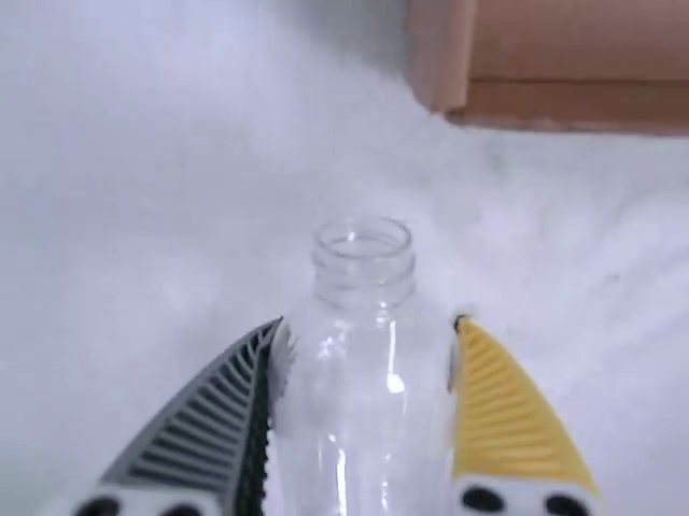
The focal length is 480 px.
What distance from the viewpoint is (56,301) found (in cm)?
15.5

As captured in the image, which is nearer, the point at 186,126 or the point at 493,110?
the point at 493,110

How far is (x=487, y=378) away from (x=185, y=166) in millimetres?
96

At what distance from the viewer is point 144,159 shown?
5.28 inches

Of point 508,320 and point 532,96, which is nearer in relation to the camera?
point 532,96

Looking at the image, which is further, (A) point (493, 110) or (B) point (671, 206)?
(B) point (671, 206)

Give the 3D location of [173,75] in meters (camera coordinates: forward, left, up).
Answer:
(0.124, 0.044, 0.047)

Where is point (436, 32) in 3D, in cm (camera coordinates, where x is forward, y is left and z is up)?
(8.3, -1.5, 3.9)

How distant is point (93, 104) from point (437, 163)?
9.2 centimetres

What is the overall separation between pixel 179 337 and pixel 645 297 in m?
0.15

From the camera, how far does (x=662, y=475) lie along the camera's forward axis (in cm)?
19.4

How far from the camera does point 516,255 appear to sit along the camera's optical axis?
0.486ft

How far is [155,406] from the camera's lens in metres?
0.18

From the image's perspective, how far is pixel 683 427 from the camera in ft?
0.60

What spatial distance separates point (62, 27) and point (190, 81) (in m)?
0.03

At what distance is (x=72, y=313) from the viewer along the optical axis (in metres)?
0.16

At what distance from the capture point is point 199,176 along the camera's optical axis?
13.7cm

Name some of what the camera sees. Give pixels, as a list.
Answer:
- clear bottle (360,355)
